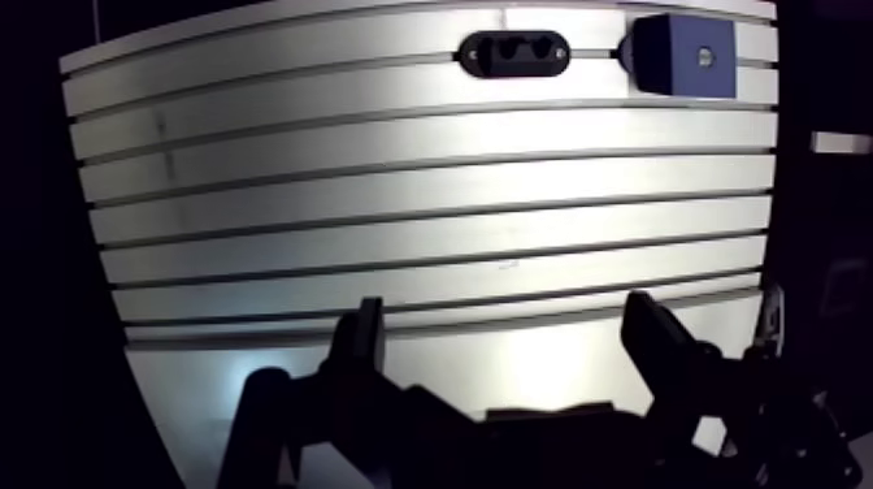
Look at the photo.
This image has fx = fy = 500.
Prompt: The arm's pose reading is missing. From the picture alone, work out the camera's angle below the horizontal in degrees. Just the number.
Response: 70

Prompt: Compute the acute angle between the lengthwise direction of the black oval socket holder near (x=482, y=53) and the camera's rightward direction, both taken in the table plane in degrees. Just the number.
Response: 3

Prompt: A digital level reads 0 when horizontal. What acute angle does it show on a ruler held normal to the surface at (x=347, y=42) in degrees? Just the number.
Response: 90

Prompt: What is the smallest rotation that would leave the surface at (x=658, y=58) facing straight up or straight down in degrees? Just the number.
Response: 86

